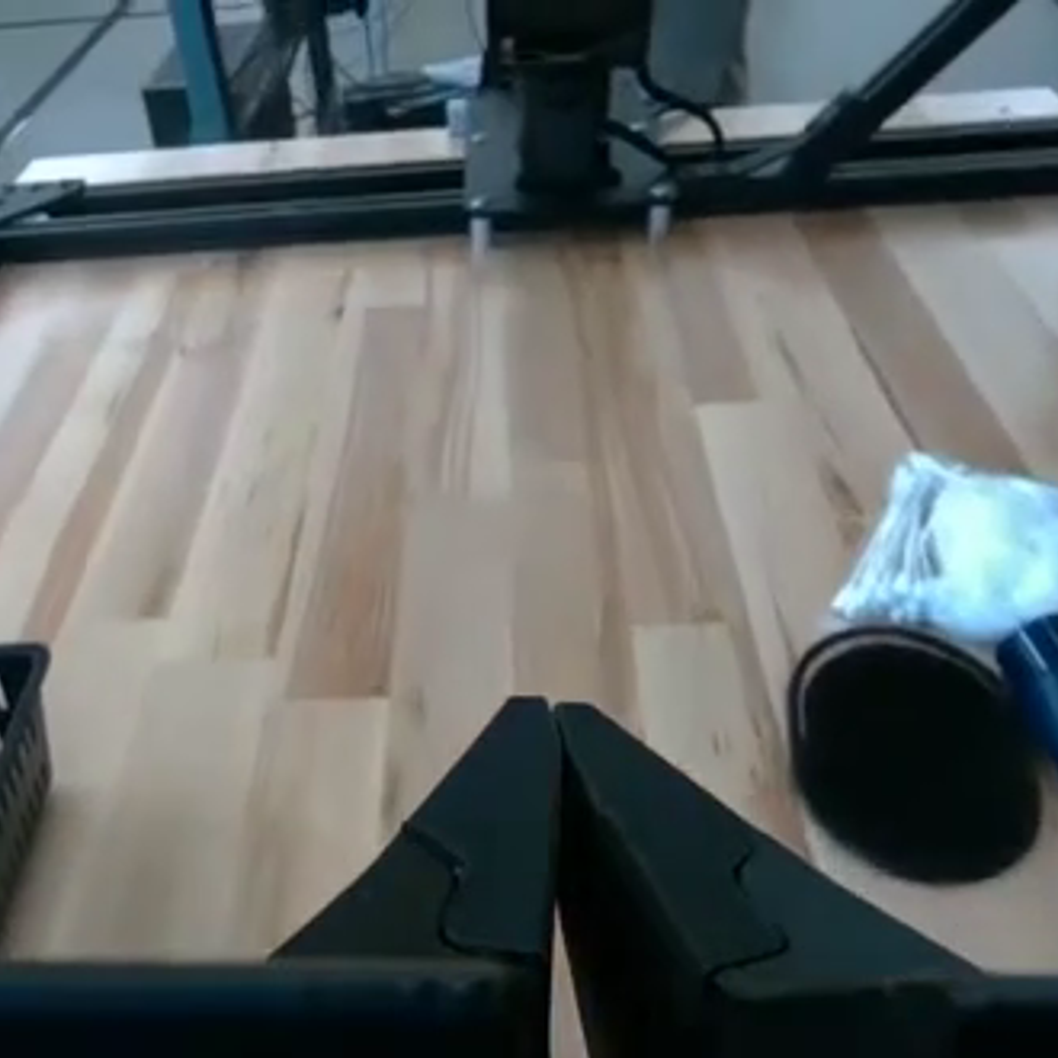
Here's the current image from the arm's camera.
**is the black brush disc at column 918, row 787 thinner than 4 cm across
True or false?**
false

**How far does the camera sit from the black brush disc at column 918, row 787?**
around 32.1 cm

